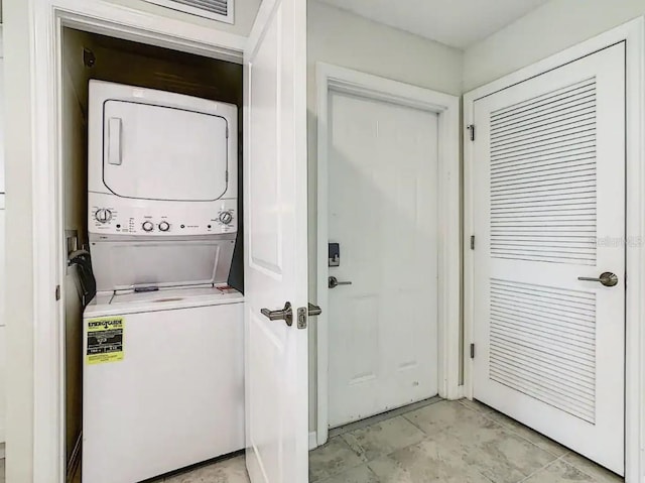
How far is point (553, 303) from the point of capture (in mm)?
1916

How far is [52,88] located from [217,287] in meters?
1.16

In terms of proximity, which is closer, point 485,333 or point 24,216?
point 24,216

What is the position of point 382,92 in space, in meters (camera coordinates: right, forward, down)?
(0.36, 2.08, -0.90)

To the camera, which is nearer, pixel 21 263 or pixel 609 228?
pixel 21 263

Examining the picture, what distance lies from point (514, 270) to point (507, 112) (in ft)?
3.18

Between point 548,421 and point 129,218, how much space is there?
248 centimetres

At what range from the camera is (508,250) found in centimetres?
213

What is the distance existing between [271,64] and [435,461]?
1.99 m

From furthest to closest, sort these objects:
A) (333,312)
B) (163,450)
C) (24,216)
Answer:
(333,312)
(163,450)
(24,216)

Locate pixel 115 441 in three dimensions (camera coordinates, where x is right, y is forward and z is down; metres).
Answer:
(-0.91, 1.51, 0.87)

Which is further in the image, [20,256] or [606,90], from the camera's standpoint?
[606,90]

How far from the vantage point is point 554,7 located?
1867 mm

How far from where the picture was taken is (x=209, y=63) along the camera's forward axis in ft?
7.61

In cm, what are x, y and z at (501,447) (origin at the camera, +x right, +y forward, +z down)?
(97, 187, 111)

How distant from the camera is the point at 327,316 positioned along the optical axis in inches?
76.7

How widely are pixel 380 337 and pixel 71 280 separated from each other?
1.74 metres

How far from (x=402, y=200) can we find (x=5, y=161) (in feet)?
6.48

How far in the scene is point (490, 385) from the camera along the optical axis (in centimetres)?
226

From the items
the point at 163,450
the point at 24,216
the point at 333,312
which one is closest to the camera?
the point at 24,216

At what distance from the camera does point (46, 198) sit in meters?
1.33

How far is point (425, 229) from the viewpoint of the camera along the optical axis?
7.77 feet

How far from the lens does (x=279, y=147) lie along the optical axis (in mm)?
1125
